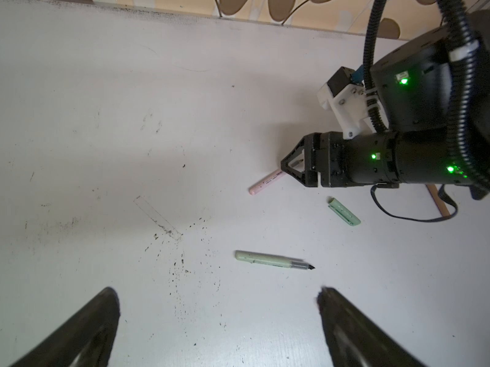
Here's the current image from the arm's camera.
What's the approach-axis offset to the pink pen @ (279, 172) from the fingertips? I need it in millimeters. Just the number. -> 266
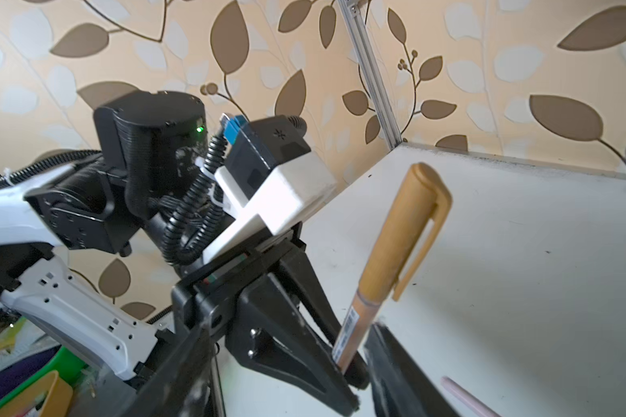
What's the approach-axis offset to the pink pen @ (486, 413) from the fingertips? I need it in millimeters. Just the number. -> 94
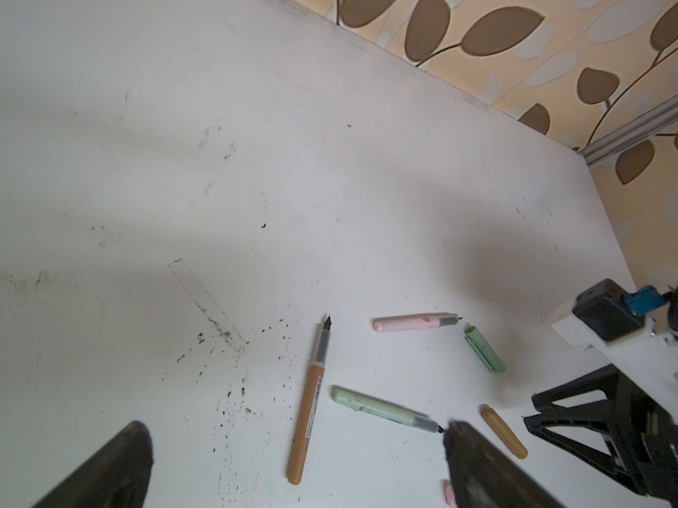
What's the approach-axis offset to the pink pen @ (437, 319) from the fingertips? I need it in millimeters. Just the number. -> 199
